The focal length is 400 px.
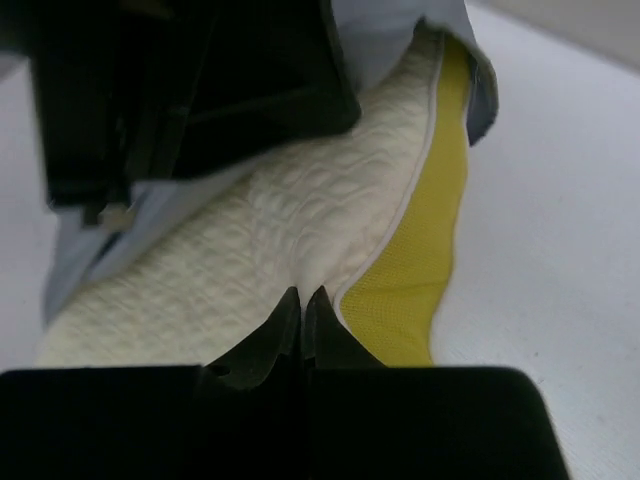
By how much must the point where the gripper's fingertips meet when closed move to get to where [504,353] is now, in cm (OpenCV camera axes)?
(14.6, 6.6, 15.4)

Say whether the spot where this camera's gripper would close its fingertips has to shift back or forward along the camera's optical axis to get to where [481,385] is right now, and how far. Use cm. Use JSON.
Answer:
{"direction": "back", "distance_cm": 11.6}

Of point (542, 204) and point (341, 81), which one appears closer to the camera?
point (341, 81)

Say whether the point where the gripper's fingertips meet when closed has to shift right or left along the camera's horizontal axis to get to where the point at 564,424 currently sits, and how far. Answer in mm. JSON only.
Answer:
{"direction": "right", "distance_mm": 178}

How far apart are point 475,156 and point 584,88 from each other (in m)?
0.129

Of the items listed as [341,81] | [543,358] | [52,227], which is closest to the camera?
[341,81]

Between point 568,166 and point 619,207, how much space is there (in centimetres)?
5.3

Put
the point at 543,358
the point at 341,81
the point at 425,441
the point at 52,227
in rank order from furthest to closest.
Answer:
the point at 52,227 → the point at 543,358 → the point at 341,81 → the point at 425,441

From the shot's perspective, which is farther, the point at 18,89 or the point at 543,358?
the point at 18,89

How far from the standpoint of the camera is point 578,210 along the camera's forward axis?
336 millimetres

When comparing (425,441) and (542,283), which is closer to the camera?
(425,441)

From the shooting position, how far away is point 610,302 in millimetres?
305

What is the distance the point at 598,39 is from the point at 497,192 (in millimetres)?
192

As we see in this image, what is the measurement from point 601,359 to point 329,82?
297 mm

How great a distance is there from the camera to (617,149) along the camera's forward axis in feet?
1.150

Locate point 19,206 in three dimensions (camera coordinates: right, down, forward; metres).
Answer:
(-0.338, -0.040, 0.440)

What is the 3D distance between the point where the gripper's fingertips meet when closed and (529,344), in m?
0.233

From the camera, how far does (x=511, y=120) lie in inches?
14.95

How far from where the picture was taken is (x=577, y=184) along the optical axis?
0.345 metres

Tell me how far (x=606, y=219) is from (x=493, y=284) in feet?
0.366

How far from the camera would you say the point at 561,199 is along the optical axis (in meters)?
0.342

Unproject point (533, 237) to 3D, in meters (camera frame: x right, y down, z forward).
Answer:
(0.180, -0.004, 0.334)

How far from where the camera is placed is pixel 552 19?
40.2 cm

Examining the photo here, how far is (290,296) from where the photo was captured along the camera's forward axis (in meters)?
0.128

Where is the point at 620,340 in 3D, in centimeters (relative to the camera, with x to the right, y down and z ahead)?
(22.4, 7.3, 29.4)

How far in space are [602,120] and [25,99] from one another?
0.672 metres

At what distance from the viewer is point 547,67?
0.397 metres
